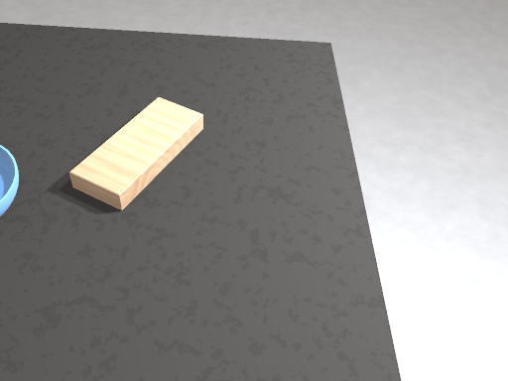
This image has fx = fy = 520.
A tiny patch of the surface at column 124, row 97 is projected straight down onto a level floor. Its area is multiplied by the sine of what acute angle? 90 deg
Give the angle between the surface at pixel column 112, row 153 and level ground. 0 deg
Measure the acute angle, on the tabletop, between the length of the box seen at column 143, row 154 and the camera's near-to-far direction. 24 deg
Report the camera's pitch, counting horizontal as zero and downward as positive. 45 deg
